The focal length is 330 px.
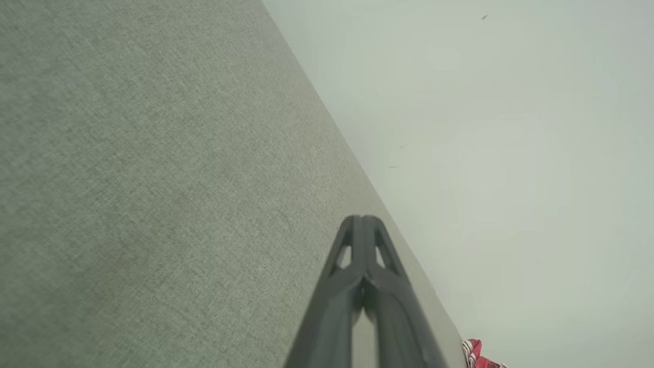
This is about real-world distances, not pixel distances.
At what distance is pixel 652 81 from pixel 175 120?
744 mm

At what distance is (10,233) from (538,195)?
0.770m

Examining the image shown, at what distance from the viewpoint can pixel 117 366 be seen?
0.423 feet

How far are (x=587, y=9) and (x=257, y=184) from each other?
1.957ft

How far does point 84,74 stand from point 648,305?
3.826ft

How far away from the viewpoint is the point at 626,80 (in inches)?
20.97

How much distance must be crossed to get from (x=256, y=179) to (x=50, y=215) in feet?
0.428

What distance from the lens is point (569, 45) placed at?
1.718 ft

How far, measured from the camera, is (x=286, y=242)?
0.806 ft

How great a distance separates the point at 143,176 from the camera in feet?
0.566

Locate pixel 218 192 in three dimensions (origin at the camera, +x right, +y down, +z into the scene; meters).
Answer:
(-0.068, 0.005, 0.210)

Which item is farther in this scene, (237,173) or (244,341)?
(237,173)

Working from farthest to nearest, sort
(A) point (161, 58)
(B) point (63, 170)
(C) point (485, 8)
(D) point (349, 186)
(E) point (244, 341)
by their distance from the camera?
(C) point (485, 8) → (D) point (349, 186) → (A) point (161, 58) → (E) point (244, 341) → (B) point (63, 170)

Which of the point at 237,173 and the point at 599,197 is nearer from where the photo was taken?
the point at 237,173

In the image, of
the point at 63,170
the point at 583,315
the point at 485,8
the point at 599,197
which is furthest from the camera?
the point at 583,315

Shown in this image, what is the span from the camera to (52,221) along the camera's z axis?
0.132 meters

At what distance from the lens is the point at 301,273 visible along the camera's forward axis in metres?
0.246

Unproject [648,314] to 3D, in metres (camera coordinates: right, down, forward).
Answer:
(0.852, 0.342, 0.749)

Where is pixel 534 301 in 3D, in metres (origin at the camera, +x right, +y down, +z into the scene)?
(0.541, 0.303, 0.783)

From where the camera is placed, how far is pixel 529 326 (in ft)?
2.715

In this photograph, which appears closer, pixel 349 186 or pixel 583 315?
pixel 349 186

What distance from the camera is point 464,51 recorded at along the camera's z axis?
21.78 inches

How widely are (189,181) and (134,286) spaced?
0.068 metres
